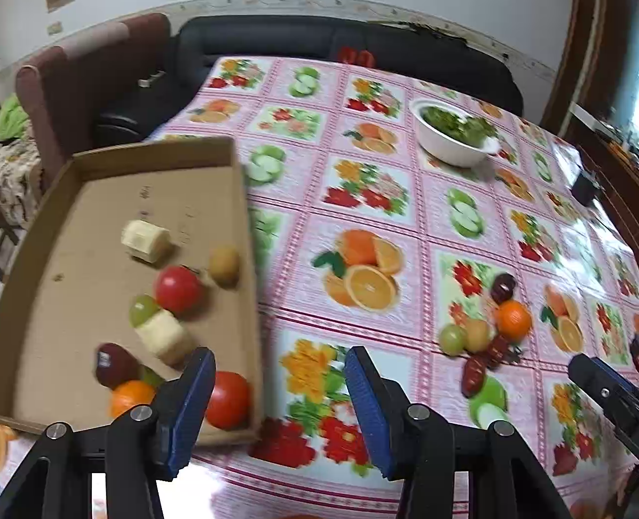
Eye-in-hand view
### how about the tomato near x=228, y=399, is it farther than 10 inches from the camera
Reply YES or NO.
NO.

### The surface at x=133, y=380 — depth?
I'd say 6.2 inches.

### depth of the surface at x=380, y=44
Estimated at 46.0 inches.

### Say the depth of the surface at x=466, y=258.
The camera is 11.5 inches from the surface at x=466, y=258.

### Can you tell me whether the surface at x=240, y=306 or the surface at x=197, y=28 is closer to the camera?
The surface at x=240, y=306 is closer to the camera.

### Give me the range from the camera to the cardboard tray near x=48, y=267.
Depth: 7.9 inches.

